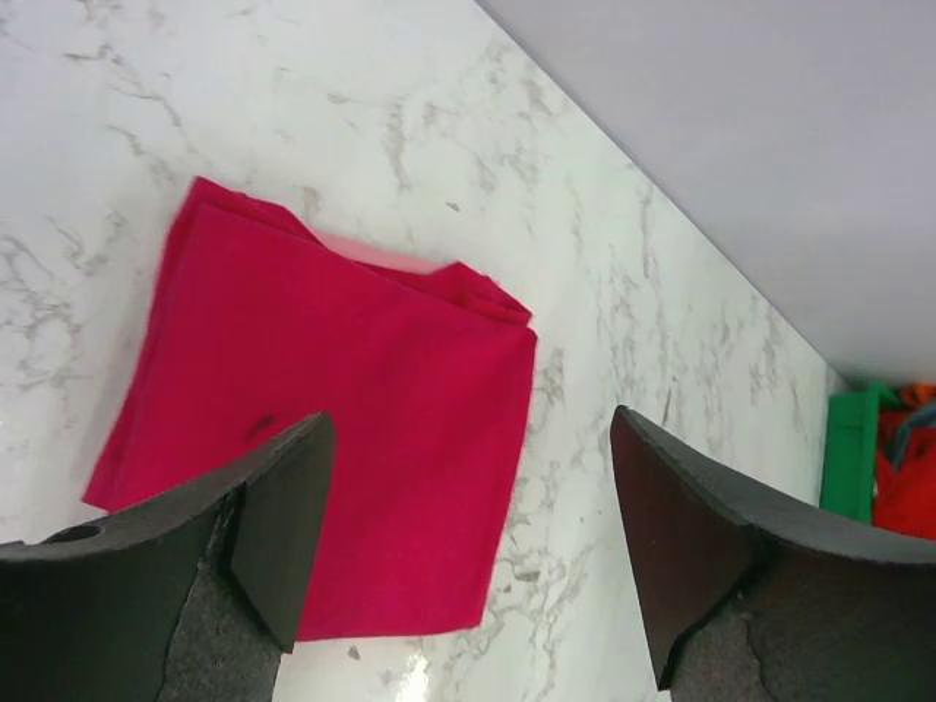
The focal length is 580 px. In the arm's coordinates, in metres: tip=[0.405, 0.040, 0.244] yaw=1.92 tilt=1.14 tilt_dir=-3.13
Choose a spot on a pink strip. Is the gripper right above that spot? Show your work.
Pink strip: pixel (383, 253)
Where the gripper would land: (246, 435)
Gap right in the image: about 0.085 m
Gap up in the image: about 0.125 m
Image right, in the arm's axes = (cos(yaw), sin(yaw)) = (cos(1.92), sin(1.92)) = (-0.342, 0.940)
Image up, in the arm's axes = (-sin(yaw), cos(yaw)) = (-0.940, -0.342)
Move = gap right * image right + gap up * image up = 0.085 * (-0.342, 0.940) + 0.125 * (-0.940, -0.342) = (-0.147, 0.037) m
New position = tip + move = (0.405, 0.040) + (-0.147, 0.037) = (0.258, 0.077) m
Distance to move = sqrt((-0.147)^2 + 0.037^2) = 0.152 m
Lined up (within 0.02 m)? 0.152 >= 0.02, so no
